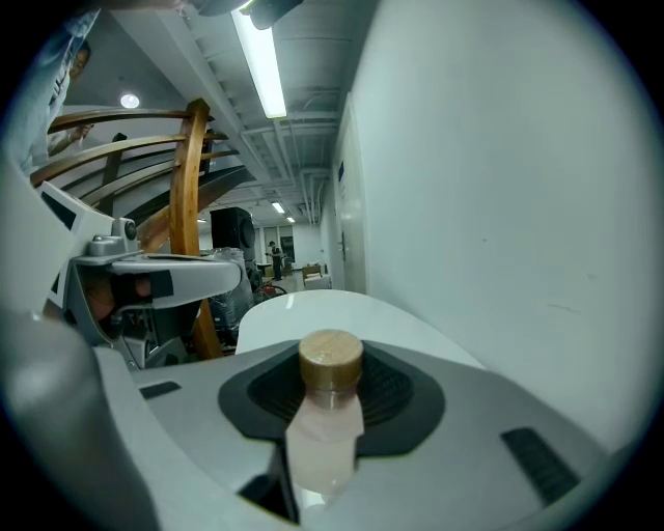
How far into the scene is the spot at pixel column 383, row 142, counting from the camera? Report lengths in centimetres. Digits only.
47.0
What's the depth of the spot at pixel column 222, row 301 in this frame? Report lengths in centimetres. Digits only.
106.7
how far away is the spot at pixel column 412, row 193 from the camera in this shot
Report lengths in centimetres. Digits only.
37.9
